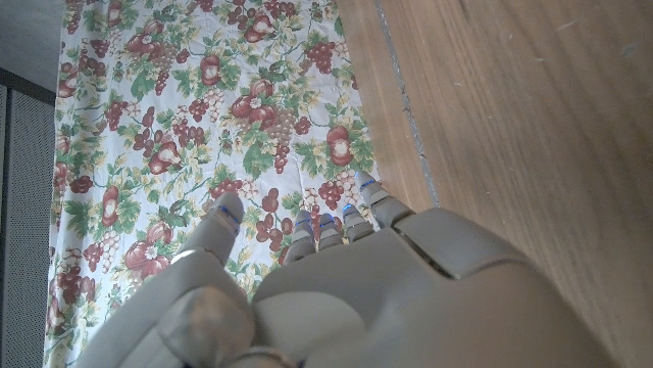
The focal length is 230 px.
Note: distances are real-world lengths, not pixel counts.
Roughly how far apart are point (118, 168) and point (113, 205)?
0.307 feet

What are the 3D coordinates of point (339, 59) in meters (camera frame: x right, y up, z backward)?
(0.047, 0.315, -0.607)

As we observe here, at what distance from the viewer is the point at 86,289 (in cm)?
54.3

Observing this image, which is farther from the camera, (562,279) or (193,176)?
(193,176)

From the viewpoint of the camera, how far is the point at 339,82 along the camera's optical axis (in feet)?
1.947

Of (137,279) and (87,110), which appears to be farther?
(87,110)

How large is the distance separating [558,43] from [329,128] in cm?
48.2

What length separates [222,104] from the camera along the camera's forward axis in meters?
0.614

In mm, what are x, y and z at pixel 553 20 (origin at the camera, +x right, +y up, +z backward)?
(105, 70, -104)

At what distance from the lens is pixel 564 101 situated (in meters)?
0.106

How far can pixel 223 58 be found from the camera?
2.123 feet

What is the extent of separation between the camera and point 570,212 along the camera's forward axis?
11.4 cm

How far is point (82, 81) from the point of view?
2.206 ft

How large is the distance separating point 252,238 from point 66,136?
0.613 meters

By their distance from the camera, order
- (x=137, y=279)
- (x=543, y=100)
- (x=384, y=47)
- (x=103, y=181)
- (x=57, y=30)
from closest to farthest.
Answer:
(x=543, y=100)
(x=384, y=47)
(x=137, y=279)
(x=103, y=181)
(x=57, y=30)

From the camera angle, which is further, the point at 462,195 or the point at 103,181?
the point at 103,181

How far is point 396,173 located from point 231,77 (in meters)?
0.514

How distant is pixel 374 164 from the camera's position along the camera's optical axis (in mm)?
543

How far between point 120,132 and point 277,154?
17.76 inches

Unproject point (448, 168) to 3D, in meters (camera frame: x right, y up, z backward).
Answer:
(0.123, 0.019, -0.222)

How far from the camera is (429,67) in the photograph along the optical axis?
0.718 feet

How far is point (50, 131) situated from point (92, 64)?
0.597 metres

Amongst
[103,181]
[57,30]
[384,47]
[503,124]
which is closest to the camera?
[503,124]
